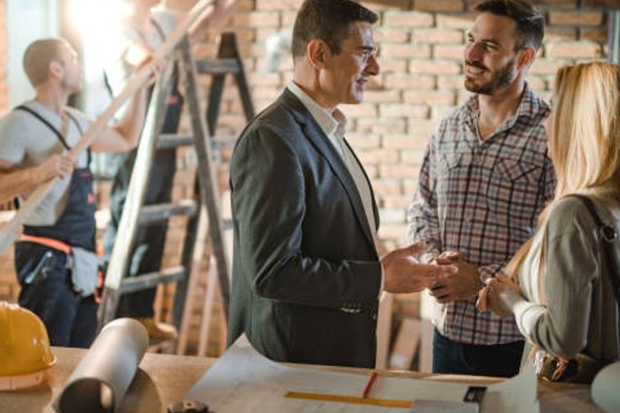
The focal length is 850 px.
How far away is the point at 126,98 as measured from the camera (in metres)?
3.73

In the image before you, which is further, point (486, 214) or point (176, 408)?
point (486, 214)

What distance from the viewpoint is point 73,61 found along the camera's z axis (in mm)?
3560

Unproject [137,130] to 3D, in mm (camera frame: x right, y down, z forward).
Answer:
(-807, -357, 3997)

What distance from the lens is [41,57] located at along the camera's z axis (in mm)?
3480

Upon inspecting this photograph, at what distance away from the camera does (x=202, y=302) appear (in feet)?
16.2

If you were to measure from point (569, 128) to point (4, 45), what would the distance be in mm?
3895

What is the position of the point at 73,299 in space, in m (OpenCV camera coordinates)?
(-0.96, 0.38, 3.46)

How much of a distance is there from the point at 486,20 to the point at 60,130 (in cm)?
180

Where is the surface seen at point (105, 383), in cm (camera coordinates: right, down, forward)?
(-35, 31, 146)

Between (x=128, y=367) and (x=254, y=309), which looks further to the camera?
(x=254, y=309)

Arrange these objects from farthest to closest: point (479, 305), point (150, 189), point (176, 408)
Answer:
point (150, 189)
point (479, 305)
point (176, 408)

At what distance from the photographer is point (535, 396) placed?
153 cm

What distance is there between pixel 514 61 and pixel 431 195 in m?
0.51

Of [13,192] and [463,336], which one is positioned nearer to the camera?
[463,336]

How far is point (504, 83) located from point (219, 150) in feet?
6.39

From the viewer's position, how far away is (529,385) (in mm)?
1587

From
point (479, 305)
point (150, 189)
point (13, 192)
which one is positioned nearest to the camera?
point (479, 305)

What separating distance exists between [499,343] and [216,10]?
231cm

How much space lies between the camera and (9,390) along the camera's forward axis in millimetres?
1641

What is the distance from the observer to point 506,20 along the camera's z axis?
8.83ft

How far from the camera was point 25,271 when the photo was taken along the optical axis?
3.38m

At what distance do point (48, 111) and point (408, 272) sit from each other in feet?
6.52
